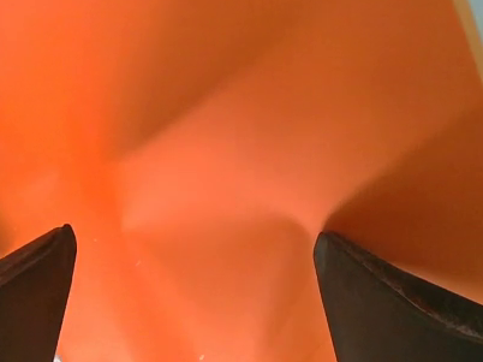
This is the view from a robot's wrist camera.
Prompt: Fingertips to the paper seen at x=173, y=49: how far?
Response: 2.3 inches

